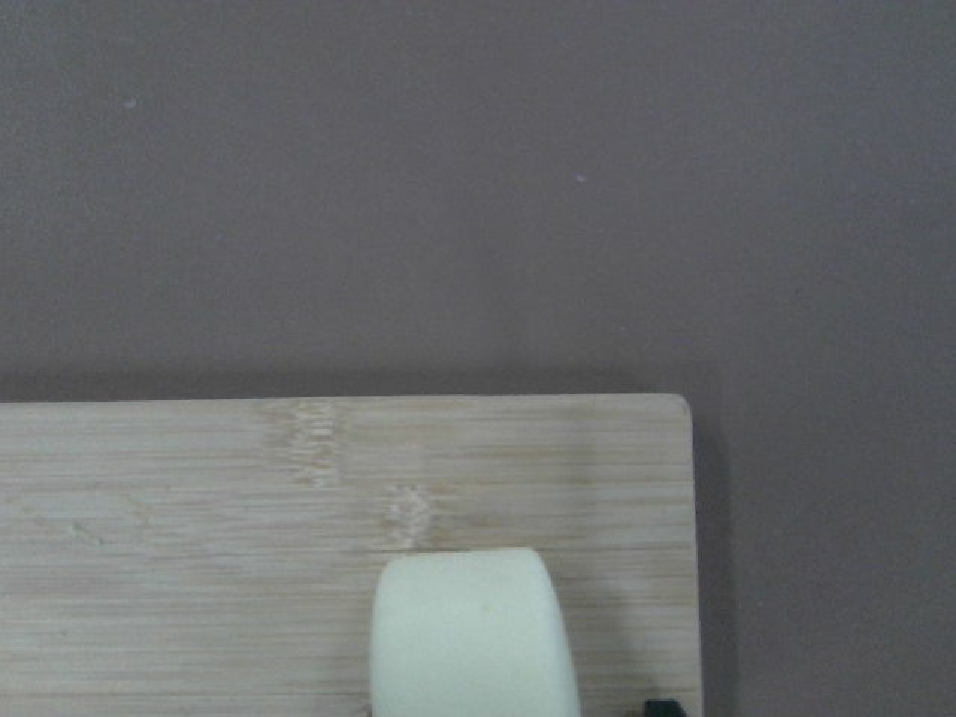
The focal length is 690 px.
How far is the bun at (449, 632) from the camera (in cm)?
13.4
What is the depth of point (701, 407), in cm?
17.2
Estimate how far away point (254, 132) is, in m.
0.175
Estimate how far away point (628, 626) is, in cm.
15.2
